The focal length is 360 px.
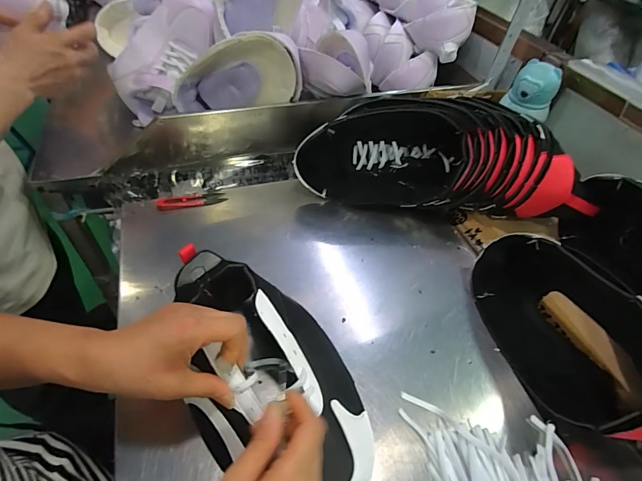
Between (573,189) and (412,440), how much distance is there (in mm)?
420

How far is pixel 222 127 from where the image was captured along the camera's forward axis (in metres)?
0.567

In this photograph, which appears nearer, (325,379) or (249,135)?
(325,379)

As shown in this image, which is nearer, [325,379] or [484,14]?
[325,379]

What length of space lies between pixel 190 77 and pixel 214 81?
0.134 feet

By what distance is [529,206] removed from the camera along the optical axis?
54.1 cm

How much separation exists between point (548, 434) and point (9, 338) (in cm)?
50.1

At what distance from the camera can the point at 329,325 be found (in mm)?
446

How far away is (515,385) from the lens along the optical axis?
1.352ft

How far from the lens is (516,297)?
48.0 centimetres

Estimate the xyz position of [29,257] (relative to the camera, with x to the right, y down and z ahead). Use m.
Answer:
(-0.450, 0.027, 0.561)

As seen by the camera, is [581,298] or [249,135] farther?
[249,135]

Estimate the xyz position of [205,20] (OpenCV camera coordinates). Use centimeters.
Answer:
(-19.3, -36.7, 60.8)

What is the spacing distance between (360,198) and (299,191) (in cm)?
10.4

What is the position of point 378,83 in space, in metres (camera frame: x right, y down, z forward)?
(0.126, -0.342, 0.792)

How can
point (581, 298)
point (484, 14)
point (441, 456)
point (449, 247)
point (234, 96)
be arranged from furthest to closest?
1. point (484, 14)
2. point (234, 96)
3. point (449, 247)
4. point (581, 298)
5. point (441, 456)

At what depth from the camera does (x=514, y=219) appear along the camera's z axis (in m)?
0.580

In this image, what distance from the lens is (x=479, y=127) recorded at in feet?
1.691

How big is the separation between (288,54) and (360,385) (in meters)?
0.459

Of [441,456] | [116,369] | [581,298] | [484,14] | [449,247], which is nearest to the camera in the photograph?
[116,369]

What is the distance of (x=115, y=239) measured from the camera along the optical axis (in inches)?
26.33

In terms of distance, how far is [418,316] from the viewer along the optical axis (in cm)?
46.4

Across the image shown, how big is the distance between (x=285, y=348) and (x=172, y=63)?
55.1 cm
